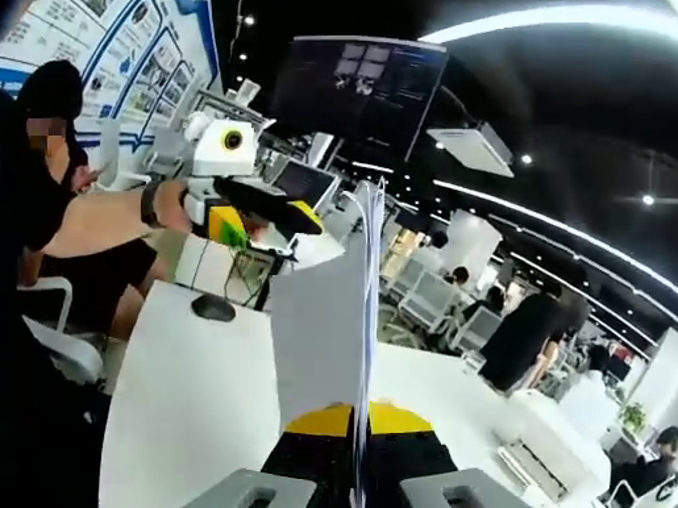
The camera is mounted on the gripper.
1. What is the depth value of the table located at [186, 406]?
Roughly 0.305m from the viewpoint.
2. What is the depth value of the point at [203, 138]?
Roughly 0.250m from the viewpoint.
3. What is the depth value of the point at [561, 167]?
Roughly 2.406m from the viewpoint.
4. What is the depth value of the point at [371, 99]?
Roughly 0.682m from the viewpoint.
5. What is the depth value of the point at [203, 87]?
Roughly 4.005m from the viewpoint.
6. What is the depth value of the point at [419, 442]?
Roughly 0.071m from the viewpoint.
